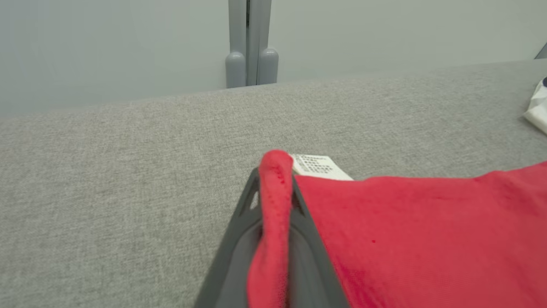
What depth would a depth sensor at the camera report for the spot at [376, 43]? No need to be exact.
Close to 614 mm.
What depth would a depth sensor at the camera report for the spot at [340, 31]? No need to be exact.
Close to 564 mm.
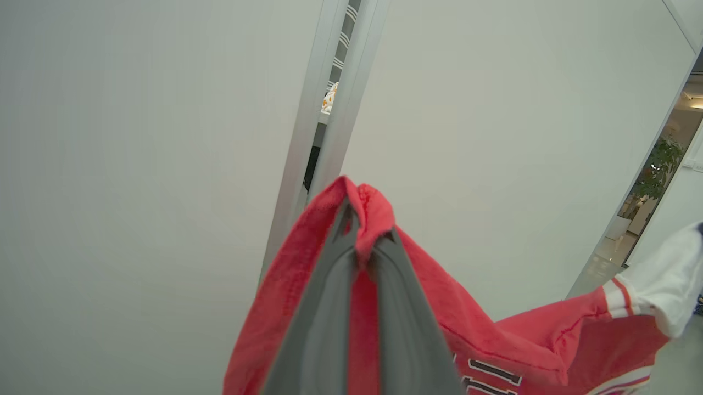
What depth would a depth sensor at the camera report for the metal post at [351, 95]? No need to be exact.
Close to 380 mm.
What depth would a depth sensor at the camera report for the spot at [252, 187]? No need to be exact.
Close to 375 mm.
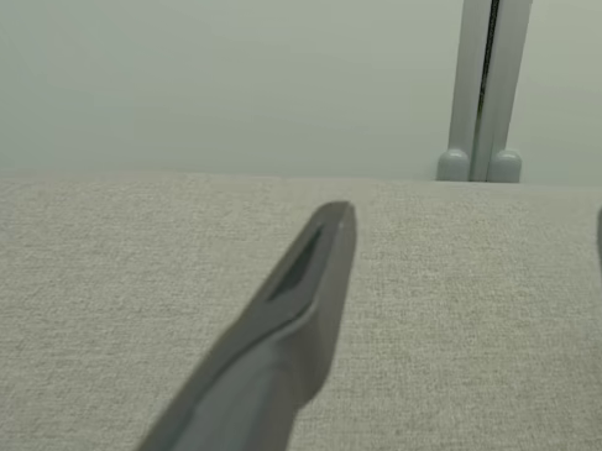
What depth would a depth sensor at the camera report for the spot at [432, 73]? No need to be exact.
Close to 692 mm.
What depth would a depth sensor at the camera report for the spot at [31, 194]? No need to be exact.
Close to 414 mm.
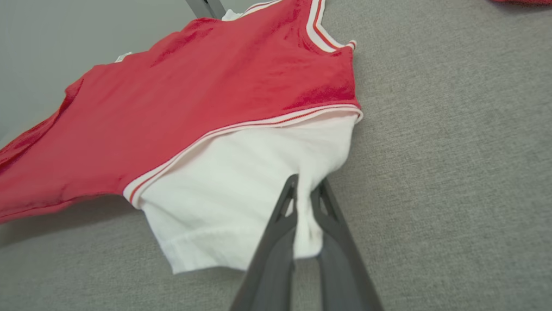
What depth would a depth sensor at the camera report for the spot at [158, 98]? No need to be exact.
Close to 294 mm.
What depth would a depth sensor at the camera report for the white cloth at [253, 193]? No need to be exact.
Close to 135 mm.
